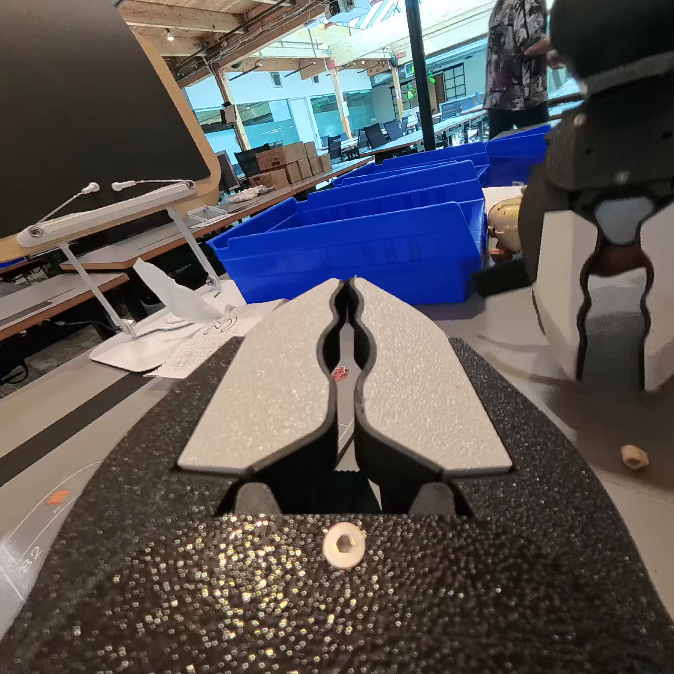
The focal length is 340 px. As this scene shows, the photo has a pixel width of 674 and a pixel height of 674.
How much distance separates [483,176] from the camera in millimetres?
670

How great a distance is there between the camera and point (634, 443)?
17.6 cm

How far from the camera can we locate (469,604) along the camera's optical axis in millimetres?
46

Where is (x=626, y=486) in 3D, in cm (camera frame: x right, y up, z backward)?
(13.5, -6.8, -16.1)

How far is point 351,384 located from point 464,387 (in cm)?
19.5

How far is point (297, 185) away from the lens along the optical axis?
2.400m

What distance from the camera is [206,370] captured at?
0.086m

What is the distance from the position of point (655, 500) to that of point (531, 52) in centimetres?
204.5

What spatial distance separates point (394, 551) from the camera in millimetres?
51

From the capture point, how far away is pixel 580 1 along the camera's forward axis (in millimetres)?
108

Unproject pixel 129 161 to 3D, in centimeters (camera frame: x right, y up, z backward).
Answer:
(-27.2, 23.4, -44.7)

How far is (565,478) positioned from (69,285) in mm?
2011

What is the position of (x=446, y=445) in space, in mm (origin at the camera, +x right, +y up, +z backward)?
(21, -21, -68)

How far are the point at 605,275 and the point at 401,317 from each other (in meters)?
0.191

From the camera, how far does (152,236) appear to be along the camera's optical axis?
6.367ft

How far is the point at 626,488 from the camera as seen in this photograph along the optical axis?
0.160 metres

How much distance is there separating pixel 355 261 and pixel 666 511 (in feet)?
0.903

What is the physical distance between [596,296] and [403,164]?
26.70 inches
